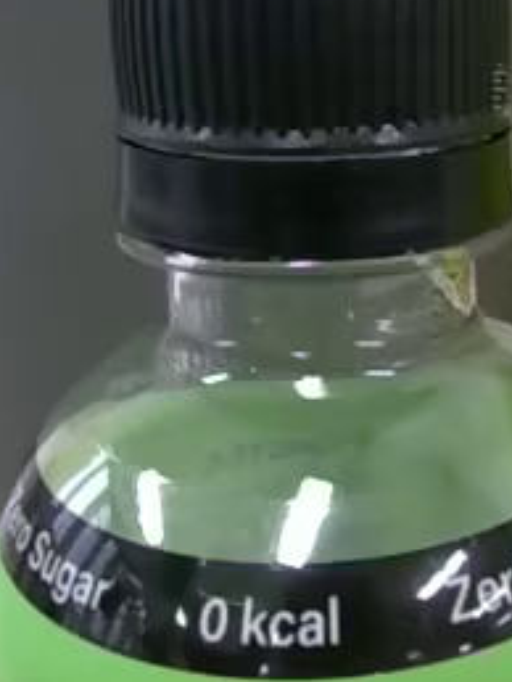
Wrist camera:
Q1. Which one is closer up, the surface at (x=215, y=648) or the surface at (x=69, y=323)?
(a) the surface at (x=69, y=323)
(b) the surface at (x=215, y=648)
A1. b

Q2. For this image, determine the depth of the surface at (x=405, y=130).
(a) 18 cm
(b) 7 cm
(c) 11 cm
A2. b

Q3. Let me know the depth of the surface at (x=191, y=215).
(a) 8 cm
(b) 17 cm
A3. a

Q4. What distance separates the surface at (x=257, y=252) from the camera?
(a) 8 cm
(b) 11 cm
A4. a

